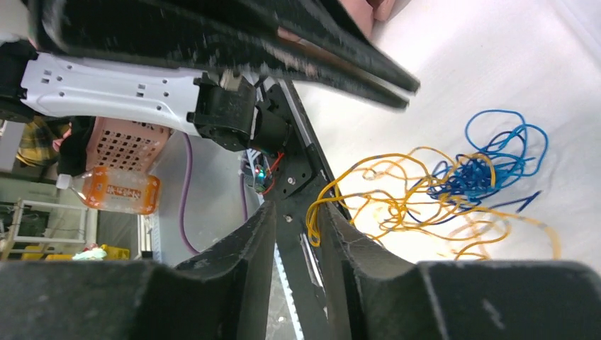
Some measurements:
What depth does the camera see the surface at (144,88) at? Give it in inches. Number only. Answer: 14.1
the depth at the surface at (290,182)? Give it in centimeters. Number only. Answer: 43.6
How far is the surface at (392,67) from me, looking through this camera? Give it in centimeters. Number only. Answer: 11.4
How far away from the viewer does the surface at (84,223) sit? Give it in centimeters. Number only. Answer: 420.4
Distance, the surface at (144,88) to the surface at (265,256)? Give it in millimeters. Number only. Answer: 315
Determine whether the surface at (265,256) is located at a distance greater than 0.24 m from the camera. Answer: No.
